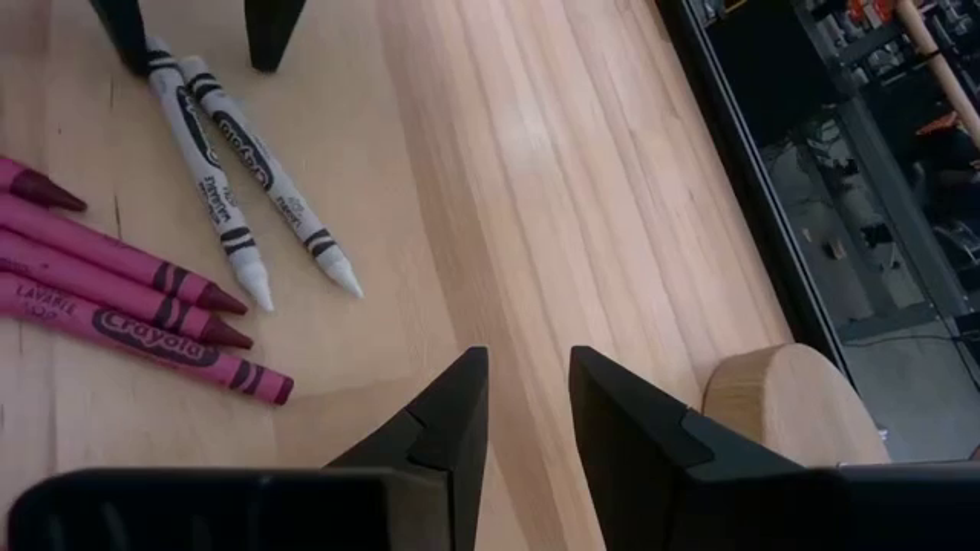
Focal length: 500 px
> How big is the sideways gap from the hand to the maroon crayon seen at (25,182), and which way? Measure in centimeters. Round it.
Left: 12 centimeters
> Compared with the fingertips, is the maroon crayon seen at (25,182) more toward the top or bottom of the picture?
Top
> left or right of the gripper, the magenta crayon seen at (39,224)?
Left
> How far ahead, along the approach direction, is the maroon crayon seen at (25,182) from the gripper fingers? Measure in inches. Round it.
About 1 inch
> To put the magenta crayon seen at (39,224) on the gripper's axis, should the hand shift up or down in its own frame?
Up
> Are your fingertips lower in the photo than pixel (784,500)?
No
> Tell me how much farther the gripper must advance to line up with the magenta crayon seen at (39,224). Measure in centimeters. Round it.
About 2 centimeters
